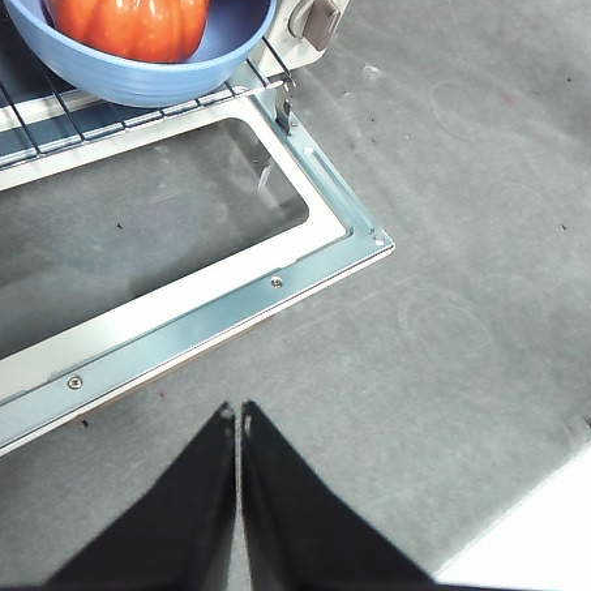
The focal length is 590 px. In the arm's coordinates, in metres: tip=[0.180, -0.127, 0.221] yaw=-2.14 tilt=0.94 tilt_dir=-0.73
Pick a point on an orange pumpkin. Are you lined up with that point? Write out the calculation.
Orange pumpkin: pixel (128, 8)
Where the gripper would land if lowered straight down: (155, 555)
Gap right in the picture: about -0.041 m
Gap up in the picture: about 0.210 m
Picture right, in the arm's axes = (cos(yaw), sin(yaw)) = (cos(-2.14), sin(-2.14)) = (-0.539, -0.842)
Picture up, in the arm's axes = (-sin(yaw), cos(yaw)) = (0.842, -0.539)
Move = gap right * picture right + gap up * picture up = -0.041 * (-0.539, -0.842) + 0.210 * (0.842, -0.539) = (0.199, -0.079) m
New position = tip + move = (0.180, -0.127) + (0.199, -0.079) = (0.379, -0.206) m
Distance to move = sqrt(0.199^2 + (-0.079)^2) = 0.214 m
Lined up (within 0.02 m)? 0.214 >= 0.02, so no
